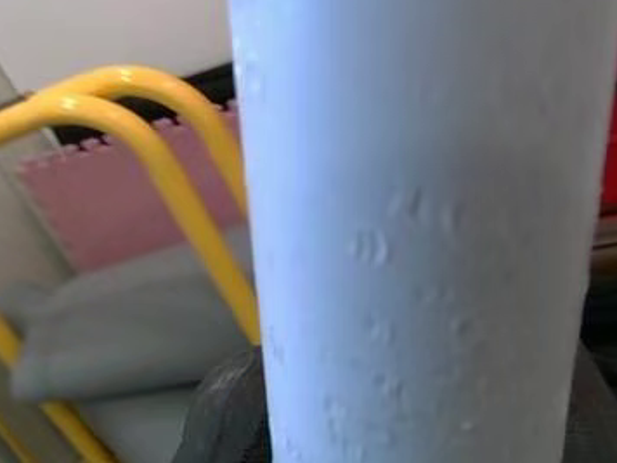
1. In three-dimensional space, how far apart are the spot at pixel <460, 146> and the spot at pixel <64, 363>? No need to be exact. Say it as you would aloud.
one hundred twelve centimetres
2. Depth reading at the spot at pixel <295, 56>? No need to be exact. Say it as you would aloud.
five centimetres
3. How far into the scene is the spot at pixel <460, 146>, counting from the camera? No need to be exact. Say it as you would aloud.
five centimetres
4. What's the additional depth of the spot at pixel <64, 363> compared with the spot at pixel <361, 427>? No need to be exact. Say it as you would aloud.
one hundred two centimetres
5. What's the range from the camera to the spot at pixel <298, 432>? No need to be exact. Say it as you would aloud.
seven centimetres
